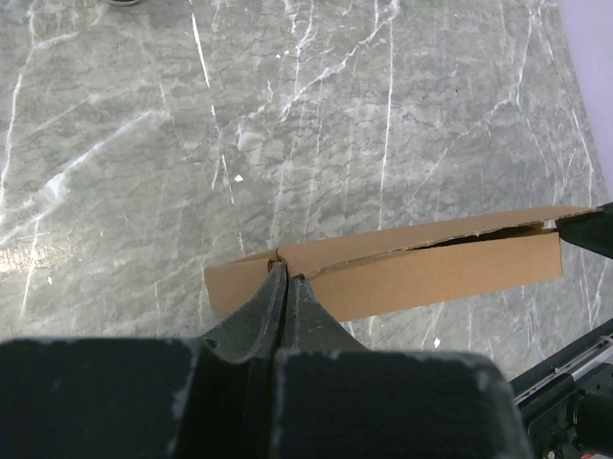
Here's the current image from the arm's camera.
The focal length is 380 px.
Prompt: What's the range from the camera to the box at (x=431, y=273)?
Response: Roughly 17.7 centimeters

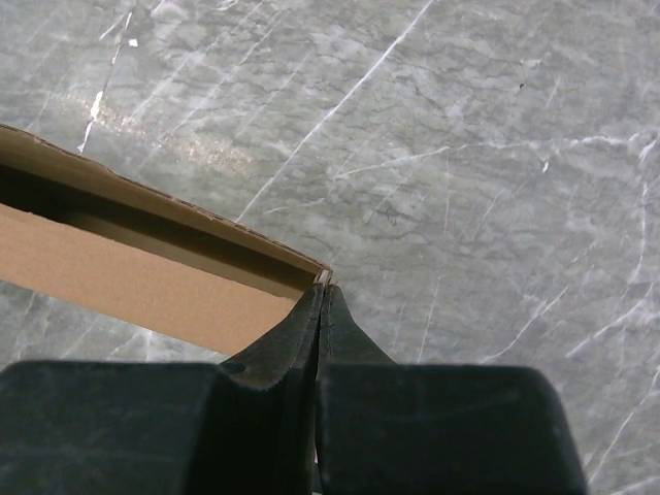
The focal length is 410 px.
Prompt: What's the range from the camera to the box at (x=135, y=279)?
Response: Roughly 15.7 centimeters

